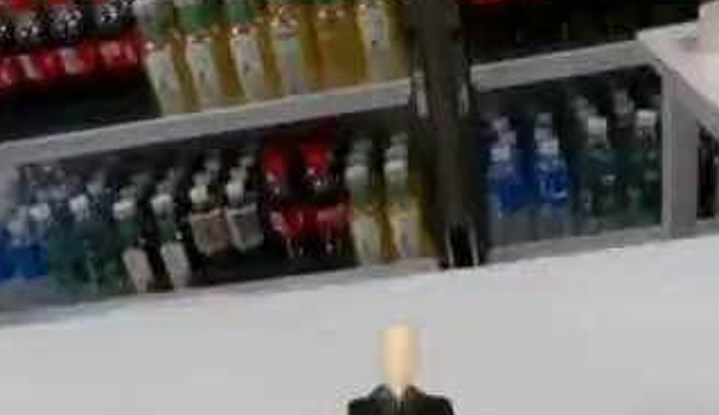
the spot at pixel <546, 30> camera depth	4 ft.
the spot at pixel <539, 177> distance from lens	4 ft.
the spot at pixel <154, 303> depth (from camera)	5 ft.
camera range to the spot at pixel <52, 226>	4 ft.
